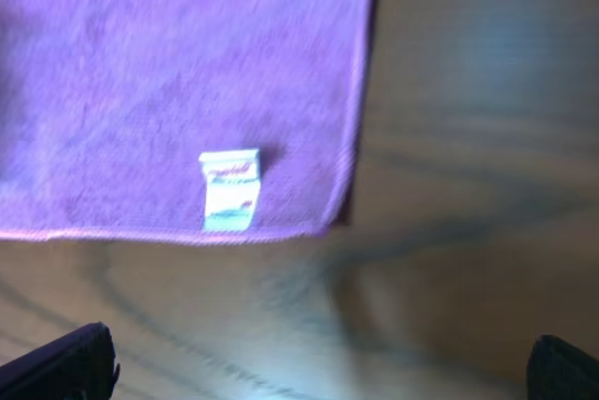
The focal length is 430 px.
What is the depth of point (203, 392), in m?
0.16
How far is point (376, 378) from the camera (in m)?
0.14
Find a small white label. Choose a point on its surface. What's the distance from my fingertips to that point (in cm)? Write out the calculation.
Where the fingertips would meet: at (319, 366), depth ≈ 9.5 cm
Small white label: at (231, 168), depth ≈ 17.2 cm
Ahead = object depth − fingertip depth = 17.2 − 9.5 = 7.7 cm
Right of the fingertips ≈ -3.5 cm
Down from the fingertips ≈ -5.1 cm
Distance = √(ahead² + right² + down²) = √(7.7² + (-3.5)² + (-5.1)²) = 9.9 cm
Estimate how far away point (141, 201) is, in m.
0.18
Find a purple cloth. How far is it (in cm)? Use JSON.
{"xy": [89, 75], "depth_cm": 21.3}
